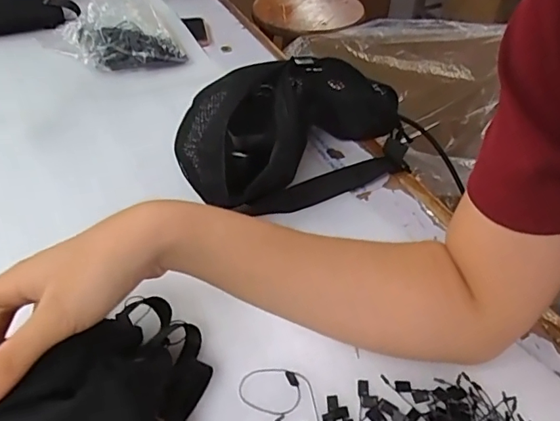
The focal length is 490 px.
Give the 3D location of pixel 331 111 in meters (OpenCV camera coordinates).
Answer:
(0.057, -0.108, 0.529)

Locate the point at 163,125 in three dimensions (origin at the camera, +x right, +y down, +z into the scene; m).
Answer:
(-0.132, -0.097, 0.560)

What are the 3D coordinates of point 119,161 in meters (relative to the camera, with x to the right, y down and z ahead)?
(-0.177, -0.055, 0.547)

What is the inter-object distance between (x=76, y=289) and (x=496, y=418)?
10.53 inches

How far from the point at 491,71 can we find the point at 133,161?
982mm

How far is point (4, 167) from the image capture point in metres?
0.515

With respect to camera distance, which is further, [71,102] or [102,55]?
[102,55]

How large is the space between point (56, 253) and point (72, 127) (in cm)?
28.6

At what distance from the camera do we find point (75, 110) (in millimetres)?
530

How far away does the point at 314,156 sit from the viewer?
524mm

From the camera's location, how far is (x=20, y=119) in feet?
1.714

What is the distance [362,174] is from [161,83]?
10.91 inches

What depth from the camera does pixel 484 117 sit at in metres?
1.161

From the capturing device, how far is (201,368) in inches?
13.22

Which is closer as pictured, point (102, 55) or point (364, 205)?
point (364, 205)

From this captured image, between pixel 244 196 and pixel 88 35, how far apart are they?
33.5 centimetres

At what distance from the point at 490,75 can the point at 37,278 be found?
3.928 ft

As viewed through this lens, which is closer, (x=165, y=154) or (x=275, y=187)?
(x=275, y=187)

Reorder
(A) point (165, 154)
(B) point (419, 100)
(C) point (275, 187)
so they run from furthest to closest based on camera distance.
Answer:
1. (B) point (419, 100)
2. (A) point (165, 154)
3. (C) point (275, 187)

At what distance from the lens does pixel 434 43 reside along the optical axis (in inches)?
45.45

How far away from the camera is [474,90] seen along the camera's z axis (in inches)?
47.86

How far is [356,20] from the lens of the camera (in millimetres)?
1180

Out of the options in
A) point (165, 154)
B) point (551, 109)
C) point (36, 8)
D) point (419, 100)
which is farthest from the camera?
point (419, 100)
